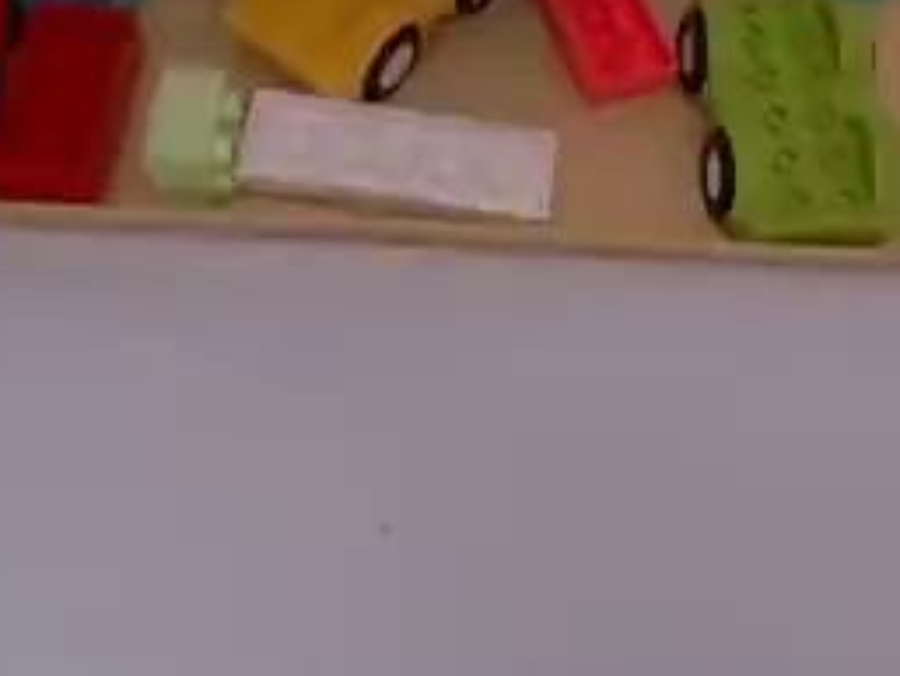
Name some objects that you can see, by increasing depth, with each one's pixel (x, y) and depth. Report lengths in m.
- green toy block: [194, 113]; 0.404 m
- white toy block: [295, 145]; 0.422 m

